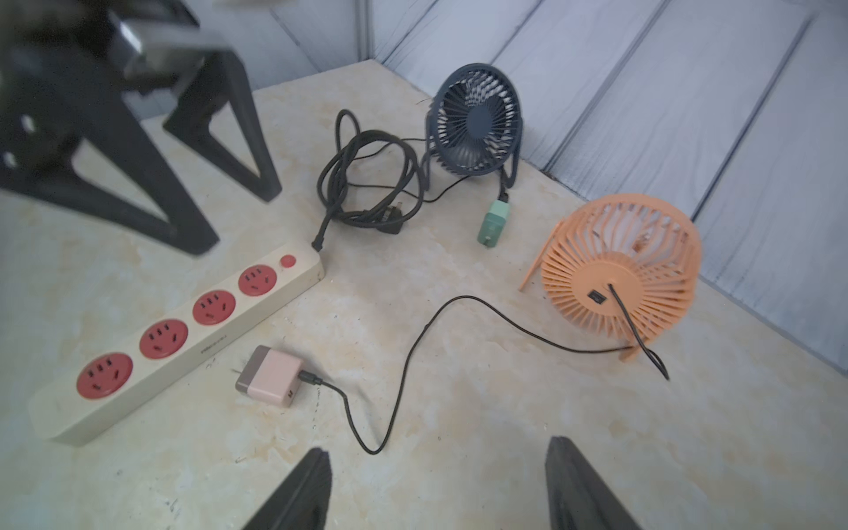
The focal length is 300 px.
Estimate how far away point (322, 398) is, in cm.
28.0
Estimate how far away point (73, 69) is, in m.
0.102
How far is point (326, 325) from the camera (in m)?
0.317
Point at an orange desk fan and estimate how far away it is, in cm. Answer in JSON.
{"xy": [620, 276], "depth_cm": 26.3}
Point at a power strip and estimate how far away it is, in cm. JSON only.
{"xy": [183, 330], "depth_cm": 27.1}
